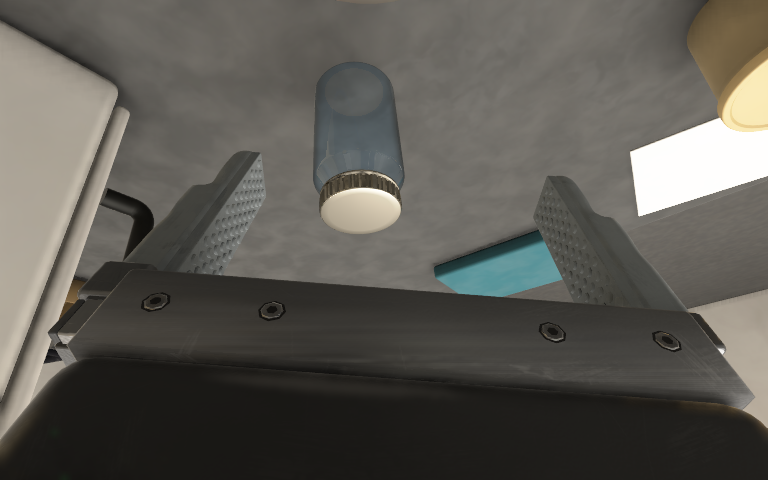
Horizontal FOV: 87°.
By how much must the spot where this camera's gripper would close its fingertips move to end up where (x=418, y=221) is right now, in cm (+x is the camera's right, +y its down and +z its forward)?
(4.4, -0.5, 43.1)

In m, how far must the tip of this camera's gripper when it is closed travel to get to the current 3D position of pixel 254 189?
0.057

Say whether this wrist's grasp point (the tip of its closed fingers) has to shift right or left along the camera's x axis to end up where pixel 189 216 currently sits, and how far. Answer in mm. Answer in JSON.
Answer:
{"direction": "left", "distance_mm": 63}

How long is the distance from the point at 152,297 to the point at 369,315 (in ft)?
0.128

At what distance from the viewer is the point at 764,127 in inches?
13.44

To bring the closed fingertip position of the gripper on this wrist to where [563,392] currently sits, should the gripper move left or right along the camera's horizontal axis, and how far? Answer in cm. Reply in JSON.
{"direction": "right", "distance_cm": 2.1}

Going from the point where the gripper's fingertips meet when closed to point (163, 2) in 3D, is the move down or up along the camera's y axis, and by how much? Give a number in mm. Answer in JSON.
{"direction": "up", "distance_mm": 157}

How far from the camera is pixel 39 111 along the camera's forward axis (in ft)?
0.970

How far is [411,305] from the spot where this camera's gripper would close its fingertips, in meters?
0.093

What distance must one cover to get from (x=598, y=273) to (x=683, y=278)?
11.852 ft

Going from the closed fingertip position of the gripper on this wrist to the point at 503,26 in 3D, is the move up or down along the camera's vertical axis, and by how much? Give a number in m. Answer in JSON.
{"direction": "up", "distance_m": 0.159}

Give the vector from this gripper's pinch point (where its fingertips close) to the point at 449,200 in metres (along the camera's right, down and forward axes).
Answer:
(0.083, -0.032, 0.391)

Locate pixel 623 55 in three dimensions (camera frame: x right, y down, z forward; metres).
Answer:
(0.223, -0.172, 0.374)

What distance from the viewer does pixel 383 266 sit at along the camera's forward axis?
0.711m

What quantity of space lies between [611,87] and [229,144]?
1.312 ft

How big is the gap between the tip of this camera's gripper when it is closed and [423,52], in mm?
243

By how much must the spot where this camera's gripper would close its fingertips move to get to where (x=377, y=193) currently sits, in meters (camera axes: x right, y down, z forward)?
(-0.012, -0.012, 0.134)

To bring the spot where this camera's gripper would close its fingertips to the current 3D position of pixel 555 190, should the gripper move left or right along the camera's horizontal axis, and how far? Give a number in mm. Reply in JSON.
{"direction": "right", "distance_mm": 56}

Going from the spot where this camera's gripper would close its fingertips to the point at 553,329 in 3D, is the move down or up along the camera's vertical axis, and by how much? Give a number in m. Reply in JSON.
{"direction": "down", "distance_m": 0.038}

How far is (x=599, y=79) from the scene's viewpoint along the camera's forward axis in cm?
39.6
